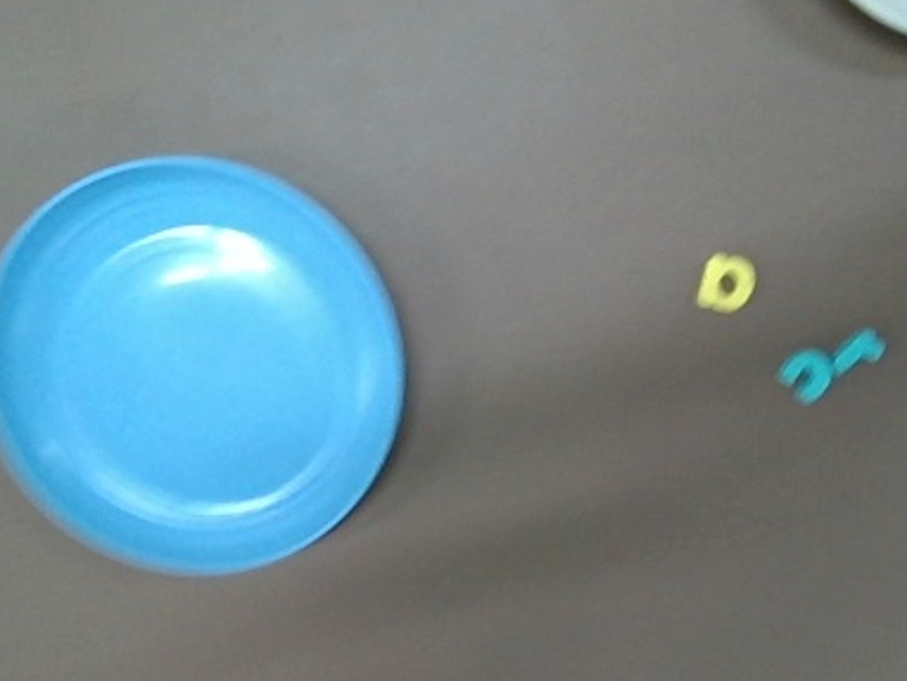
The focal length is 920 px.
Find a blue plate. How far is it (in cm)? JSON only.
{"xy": [193, 378], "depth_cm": 45.5}
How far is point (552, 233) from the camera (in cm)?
45.2
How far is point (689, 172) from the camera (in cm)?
44.9
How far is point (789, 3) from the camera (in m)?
0.432
